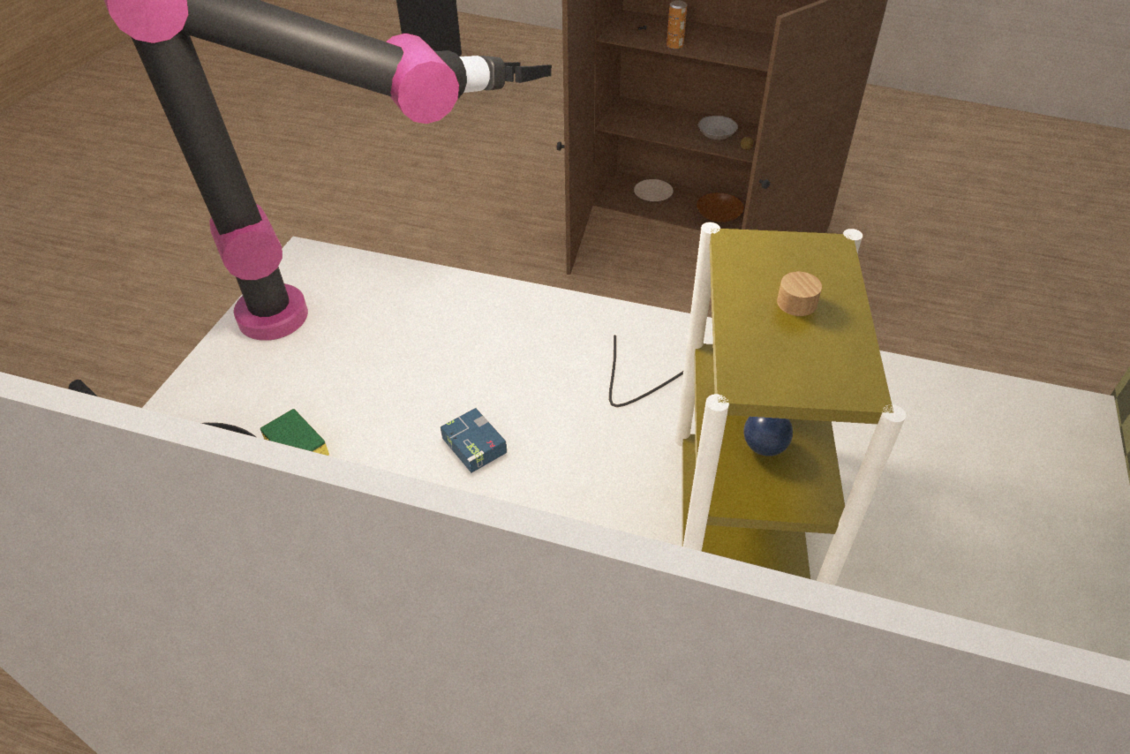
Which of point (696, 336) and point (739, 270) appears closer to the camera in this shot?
point (739, 270)

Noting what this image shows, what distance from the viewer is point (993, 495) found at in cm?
122.0

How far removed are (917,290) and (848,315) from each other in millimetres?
2110

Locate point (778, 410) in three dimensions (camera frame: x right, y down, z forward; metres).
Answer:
(0.206, 0.033, 0.818)

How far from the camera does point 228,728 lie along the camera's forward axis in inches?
41.83

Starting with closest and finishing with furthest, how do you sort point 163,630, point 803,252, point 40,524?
1. point 40,524
2. point 163,630
3. point 803,252

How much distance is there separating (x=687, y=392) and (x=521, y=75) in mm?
564

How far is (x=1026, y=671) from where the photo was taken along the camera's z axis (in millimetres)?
456

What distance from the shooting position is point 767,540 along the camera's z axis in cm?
115.3

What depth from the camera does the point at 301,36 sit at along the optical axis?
113.5cm

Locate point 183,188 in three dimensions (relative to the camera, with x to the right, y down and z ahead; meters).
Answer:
(-1.485, -0.733, 3.290)

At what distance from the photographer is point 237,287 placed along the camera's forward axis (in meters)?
2.873

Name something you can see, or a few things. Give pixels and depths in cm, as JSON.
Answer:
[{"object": "cylinder", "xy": [799, 293], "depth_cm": 88.7}, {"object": "ball", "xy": [768, 434], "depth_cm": 97.4}]

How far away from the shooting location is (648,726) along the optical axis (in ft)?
2.166

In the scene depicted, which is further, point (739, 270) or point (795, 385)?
point (739, 270)

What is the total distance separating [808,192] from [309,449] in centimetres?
190.3

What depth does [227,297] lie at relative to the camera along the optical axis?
2.835 metres

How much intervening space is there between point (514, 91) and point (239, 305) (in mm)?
2604
